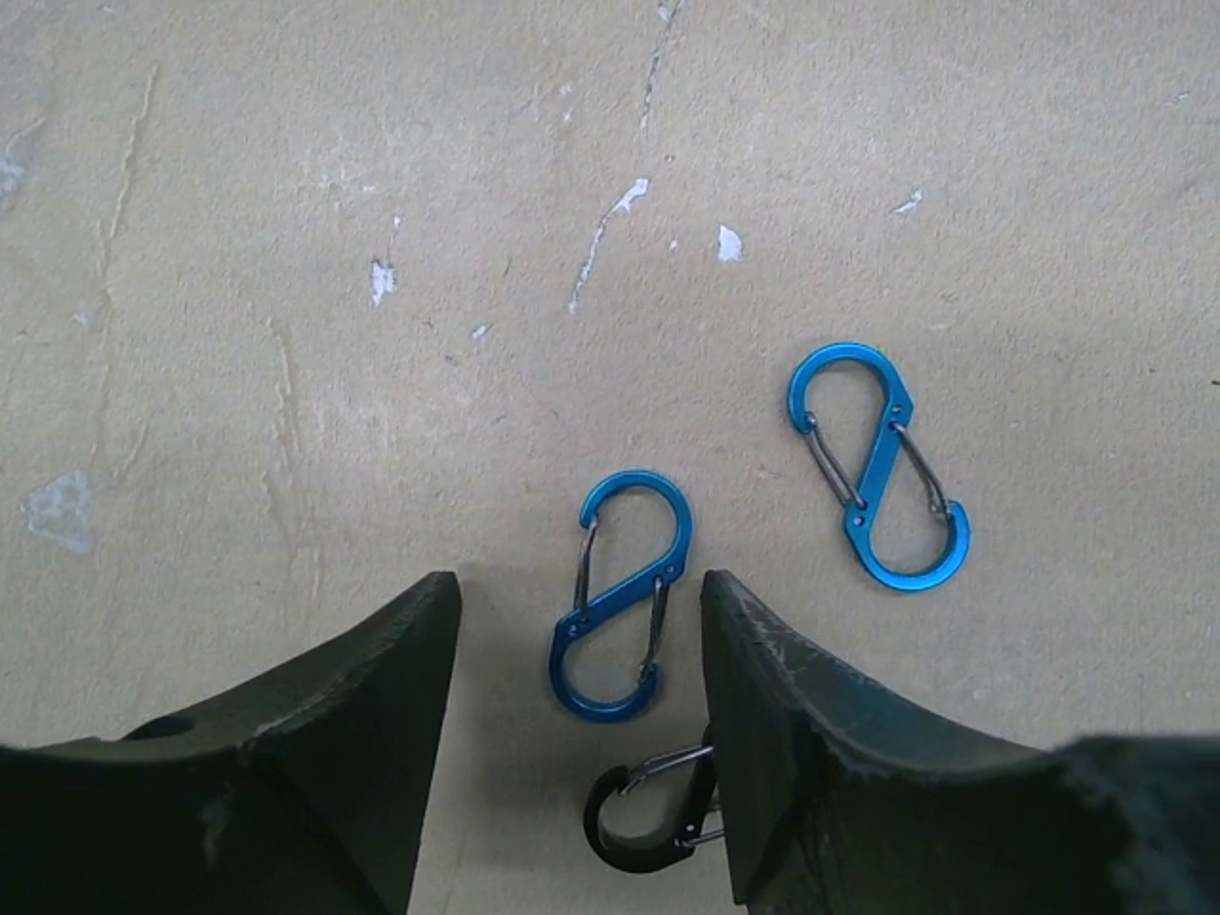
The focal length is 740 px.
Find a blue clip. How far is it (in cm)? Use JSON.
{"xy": [862, 500], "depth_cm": 14.5}
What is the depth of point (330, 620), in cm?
15.6
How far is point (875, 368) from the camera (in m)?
0.145
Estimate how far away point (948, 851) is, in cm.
4.9
